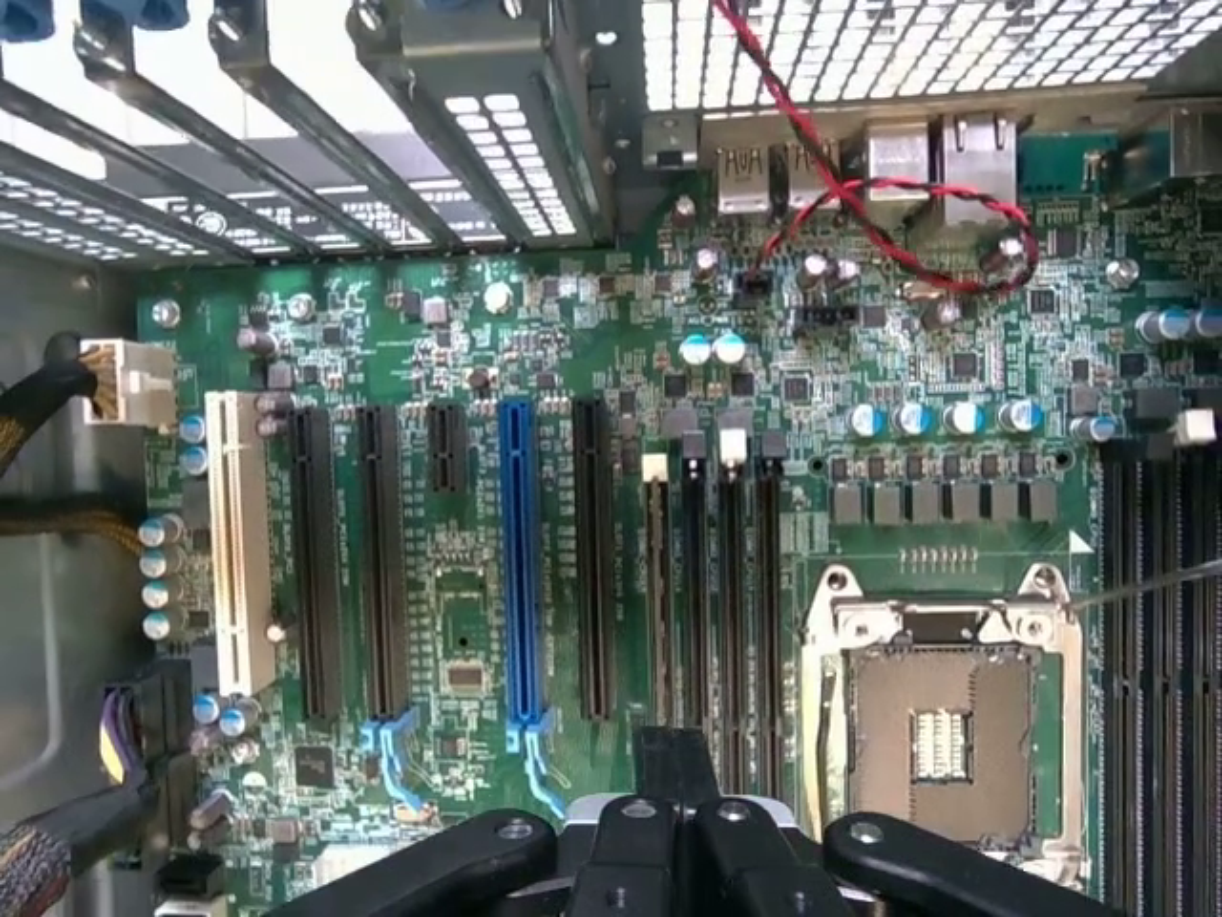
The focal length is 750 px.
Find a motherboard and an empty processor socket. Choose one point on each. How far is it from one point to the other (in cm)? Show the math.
Motherboard: pixel (478, 631), depth ≈ 22.1 cm
Empty processor socket: pixel (948, 719), depth ≈ 21.1 cm
Offset across the image ≈ 13.6 cm
Depth offset = 22.1 - 21.1 = 1.0 cm
Straight-line distance = √(offset across the image² + depth offset²) = √(13.6² + 1.0²) = 13.6 cm
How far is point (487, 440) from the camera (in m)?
0.219
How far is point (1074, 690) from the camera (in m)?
0.207
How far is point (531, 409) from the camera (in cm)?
21.1
